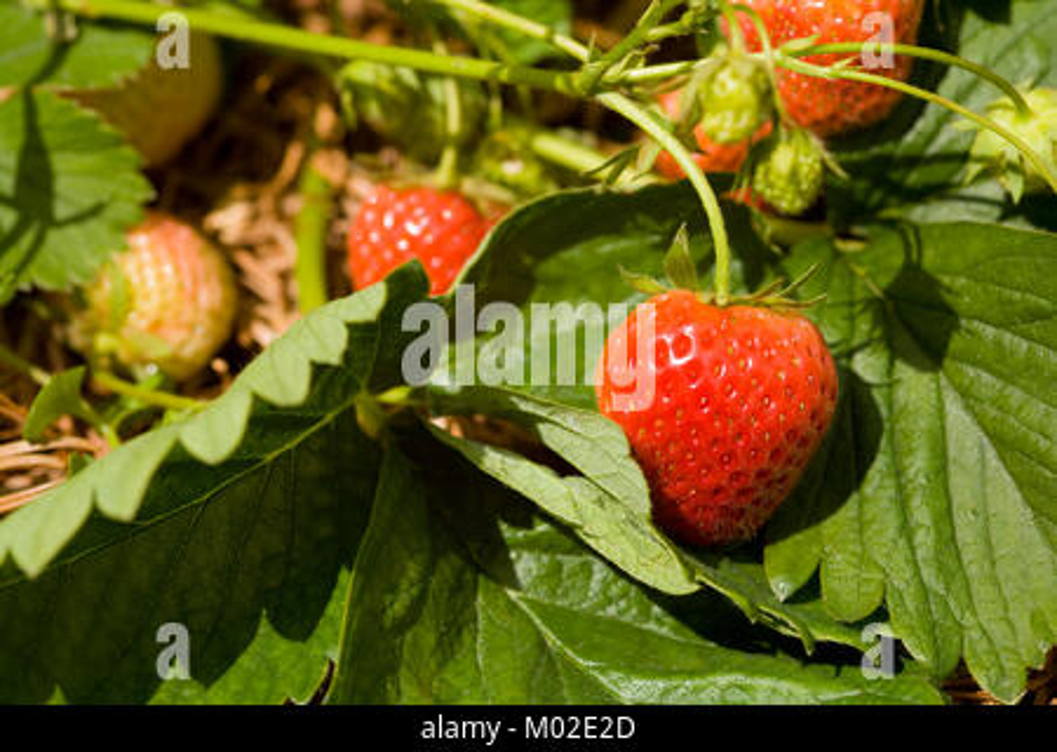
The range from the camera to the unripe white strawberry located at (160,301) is 30.5 centimeters.
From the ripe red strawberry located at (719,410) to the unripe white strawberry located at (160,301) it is 10.7 centimeters.
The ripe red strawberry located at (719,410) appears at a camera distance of 24.7 centimeters.
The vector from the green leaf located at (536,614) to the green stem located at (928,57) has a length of 9.8 centimeters.
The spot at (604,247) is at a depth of 27.3 centimeters.
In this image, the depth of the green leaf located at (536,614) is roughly 27.0 centimeters.
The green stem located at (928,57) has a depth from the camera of 23.8 centimeters.
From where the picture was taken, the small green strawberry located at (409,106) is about 30.2 centimeters away.
